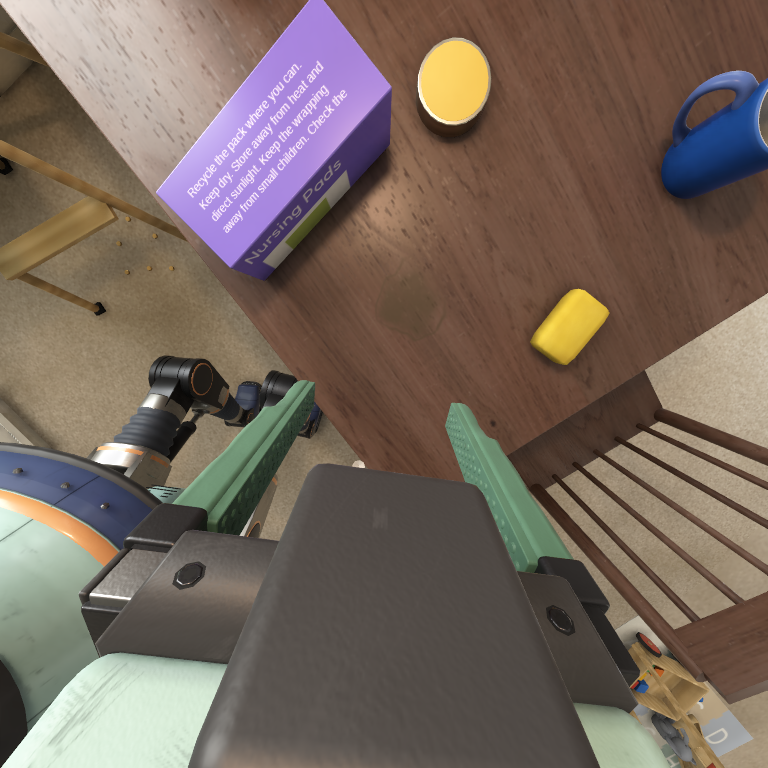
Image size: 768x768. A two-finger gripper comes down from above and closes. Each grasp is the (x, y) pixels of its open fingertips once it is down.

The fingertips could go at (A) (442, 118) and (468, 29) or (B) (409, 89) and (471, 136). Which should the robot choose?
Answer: B

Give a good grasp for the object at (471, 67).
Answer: [[411, 100], [485, 114]]

